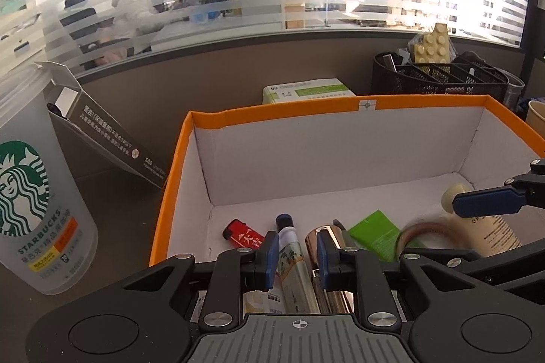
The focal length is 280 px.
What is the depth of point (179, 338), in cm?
5.0
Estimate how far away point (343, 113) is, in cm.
22.1
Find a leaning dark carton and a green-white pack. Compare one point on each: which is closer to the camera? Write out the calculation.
Leaning dark carton: pixel (108, 139), depth ≈ 20.1 cm
Green-white pack: pixel (307, 90), depth ≈ 31.1 cm
Depths: 20.1 < 31.1
Answer: leaning dark carton
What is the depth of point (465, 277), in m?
0.072
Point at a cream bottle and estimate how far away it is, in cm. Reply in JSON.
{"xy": [492, 233], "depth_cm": 16.9}
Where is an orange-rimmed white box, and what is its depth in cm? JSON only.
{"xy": [285, 111], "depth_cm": 21.0}
